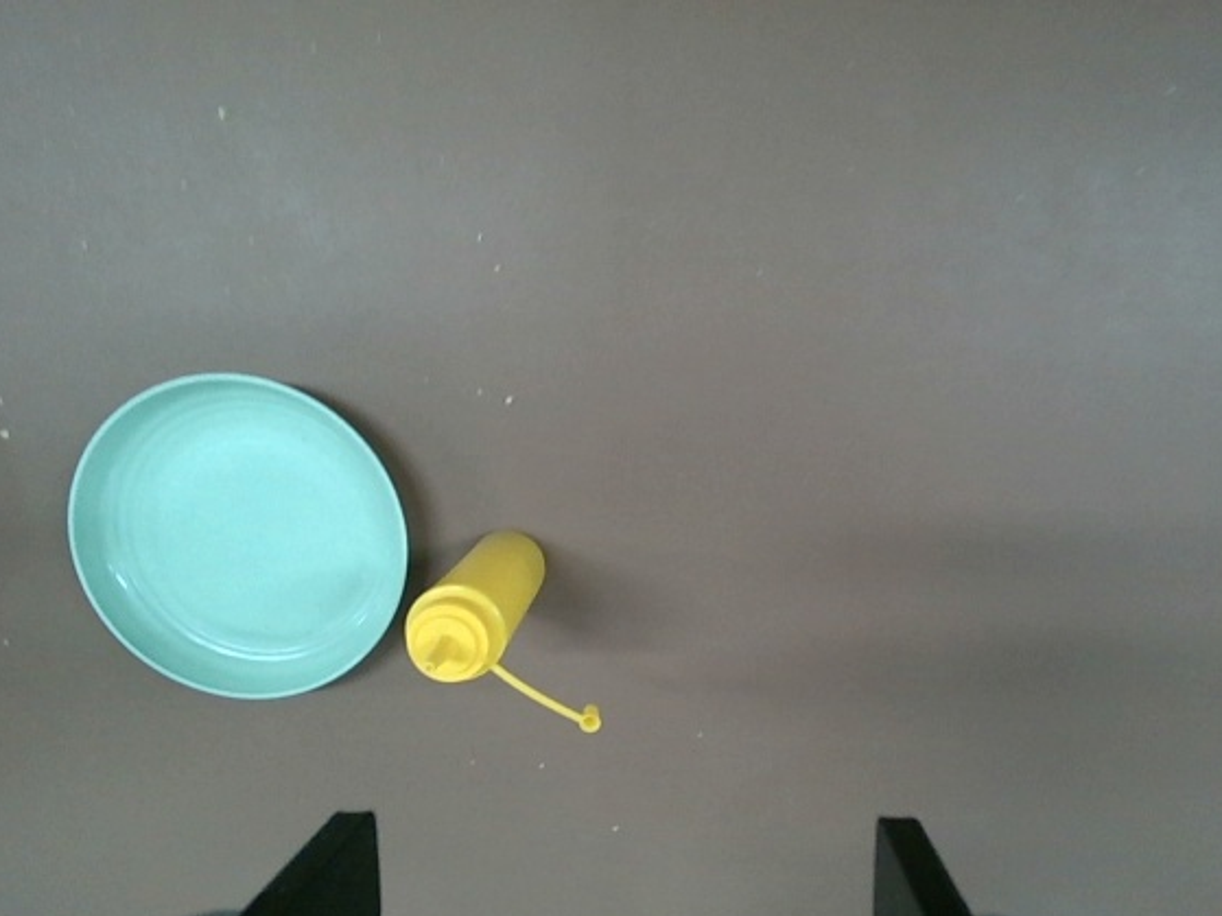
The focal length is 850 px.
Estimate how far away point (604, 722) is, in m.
0.559
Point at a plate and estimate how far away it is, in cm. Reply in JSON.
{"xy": [237, 523], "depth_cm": 51.9}
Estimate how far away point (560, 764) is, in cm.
56.5
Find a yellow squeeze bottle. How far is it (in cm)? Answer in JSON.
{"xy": [460, 624], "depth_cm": 38.3}
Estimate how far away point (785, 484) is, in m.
0.528
